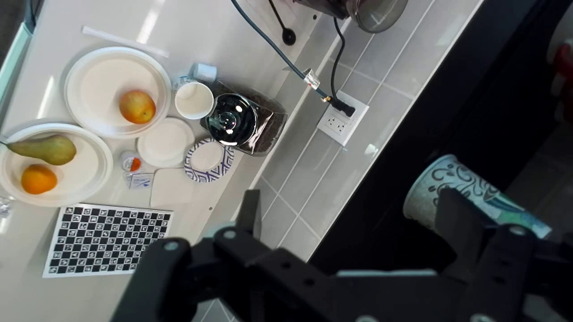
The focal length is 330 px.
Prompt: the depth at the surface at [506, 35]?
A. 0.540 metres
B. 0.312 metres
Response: B.

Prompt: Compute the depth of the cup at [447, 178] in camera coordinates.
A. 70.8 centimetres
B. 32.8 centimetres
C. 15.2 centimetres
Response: B.

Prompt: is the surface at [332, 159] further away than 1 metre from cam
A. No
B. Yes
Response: A.

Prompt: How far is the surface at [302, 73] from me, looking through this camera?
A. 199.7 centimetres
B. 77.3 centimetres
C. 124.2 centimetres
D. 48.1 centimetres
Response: B.

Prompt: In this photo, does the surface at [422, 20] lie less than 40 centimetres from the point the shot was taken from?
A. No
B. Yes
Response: A.

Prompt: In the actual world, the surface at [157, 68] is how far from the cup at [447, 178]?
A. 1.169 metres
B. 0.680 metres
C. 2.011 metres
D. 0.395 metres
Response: B.

